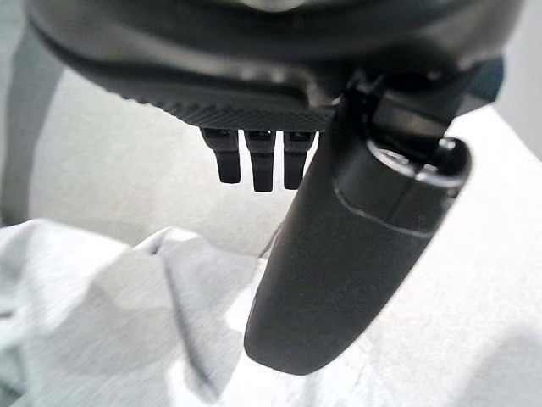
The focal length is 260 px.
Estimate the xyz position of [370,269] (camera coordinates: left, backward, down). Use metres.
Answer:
(-0.018, -0.053, 0.012)

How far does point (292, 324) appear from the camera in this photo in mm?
66

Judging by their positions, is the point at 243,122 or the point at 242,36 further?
the point at 243,122

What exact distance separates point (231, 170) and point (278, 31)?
0.383 feet

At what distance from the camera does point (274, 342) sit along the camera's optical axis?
71mm

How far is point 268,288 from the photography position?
0.214 feet

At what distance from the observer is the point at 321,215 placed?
0.051m

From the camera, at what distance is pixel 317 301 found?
6.0cm

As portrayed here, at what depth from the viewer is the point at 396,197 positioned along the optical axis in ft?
0.150

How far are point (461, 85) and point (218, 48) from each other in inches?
1.77

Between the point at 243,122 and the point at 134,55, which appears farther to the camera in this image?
the point at 243,122

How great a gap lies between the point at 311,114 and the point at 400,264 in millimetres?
39

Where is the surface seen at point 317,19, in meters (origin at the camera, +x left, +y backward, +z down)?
(-0.006, -0.045, -0.034)

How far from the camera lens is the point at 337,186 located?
48 millimetres

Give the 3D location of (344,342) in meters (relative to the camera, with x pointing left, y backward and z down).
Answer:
(-0.015, -0.066, 0.033)

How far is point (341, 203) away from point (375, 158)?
10mm

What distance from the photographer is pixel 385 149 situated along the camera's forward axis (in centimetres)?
4.7

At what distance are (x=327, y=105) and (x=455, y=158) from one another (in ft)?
0.089

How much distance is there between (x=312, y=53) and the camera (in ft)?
0.144

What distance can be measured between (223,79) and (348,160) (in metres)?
0.028

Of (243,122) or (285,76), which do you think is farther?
(243,122)
